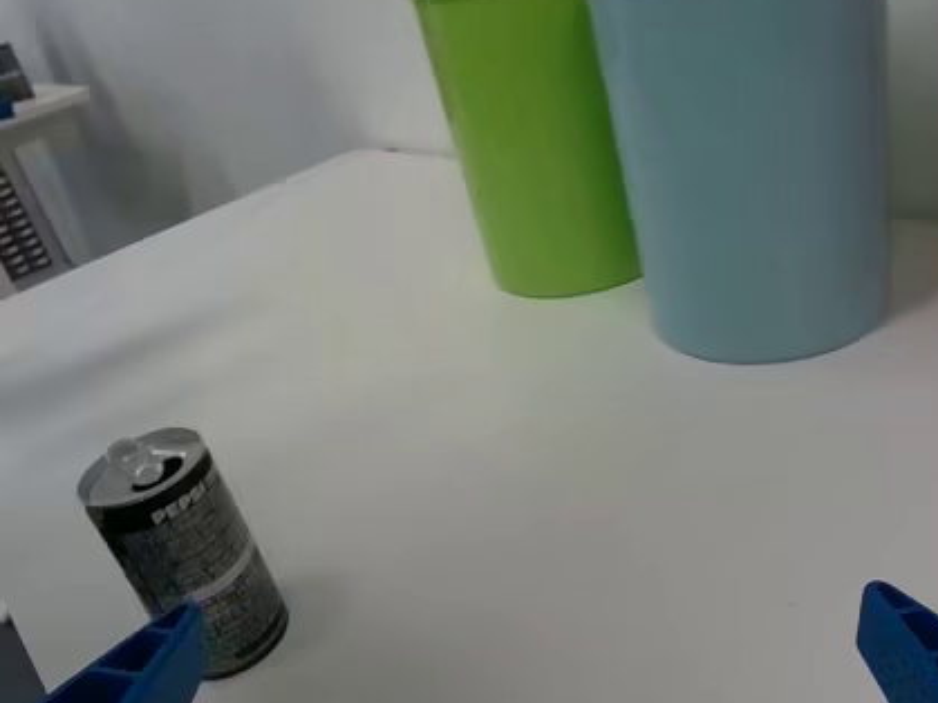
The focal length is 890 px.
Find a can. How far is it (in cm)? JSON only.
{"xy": [169, 520], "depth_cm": 34.4}
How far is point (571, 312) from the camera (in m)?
0.63
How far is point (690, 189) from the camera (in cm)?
47.7
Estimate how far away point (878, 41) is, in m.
0.45
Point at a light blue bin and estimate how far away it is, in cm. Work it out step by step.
Position in the image: (748, 101)
Edges: (626, 170), (886, 114)
Apparent size = √((886 − 626)² + (170 − 114)²) = 266 px
Actual size ≈ 14.4 cm
Depth = focal length × actual size / apparent size = 890 × 14.4 / 266 = 48.2 cm
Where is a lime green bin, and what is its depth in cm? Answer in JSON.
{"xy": [516, 72], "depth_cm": 57.1}
